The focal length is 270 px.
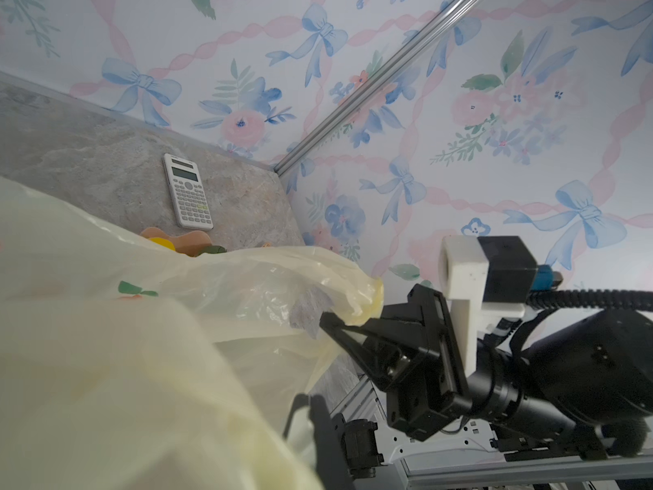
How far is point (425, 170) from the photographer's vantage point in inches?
31.21

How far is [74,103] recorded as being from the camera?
19.21 inches

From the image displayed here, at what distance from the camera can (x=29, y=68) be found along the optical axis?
440mm

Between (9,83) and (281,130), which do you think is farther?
(281,130)

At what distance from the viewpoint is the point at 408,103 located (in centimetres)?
81.8

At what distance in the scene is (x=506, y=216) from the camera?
0.696m

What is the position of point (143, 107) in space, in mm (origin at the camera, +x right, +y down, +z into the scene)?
(-405, -283, 590)

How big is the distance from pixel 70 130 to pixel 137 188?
0.422 ft

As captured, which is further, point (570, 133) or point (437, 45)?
point (437, 45)

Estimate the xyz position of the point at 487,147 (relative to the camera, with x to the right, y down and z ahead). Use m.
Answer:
(0.403, -0.228, 0.719)

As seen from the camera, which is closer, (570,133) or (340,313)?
(340,313)

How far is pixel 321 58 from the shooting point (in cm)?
70.5

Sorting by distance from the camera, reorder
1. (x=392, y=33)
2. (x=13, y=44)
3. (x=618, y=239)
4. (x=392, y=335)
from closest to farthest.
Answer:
(x=392, y=335) < (x=13, y=44) < (x=618, y=239) < (x=392, y=33)

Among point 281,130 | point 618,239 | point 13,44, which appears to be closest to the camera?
point 13,44

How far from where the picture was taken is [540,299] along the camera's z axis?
7.03 inches

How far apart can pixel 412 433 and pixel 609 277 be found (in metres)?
0.659

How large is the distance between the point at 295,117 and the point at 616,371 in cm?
85.0

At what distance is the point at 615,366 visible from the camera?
16.9 centimetres

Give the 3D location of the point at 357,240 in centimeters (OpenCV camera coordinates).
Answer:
(9.7, -1.2, 89.5)

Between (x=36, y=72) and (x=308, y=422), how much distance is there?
0.698 metres

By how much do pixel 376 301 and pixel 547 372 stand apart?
0.413 ft

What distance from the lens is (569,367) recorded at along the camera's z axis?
0.619ft

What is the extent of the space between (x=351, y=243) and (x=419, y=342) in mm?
707
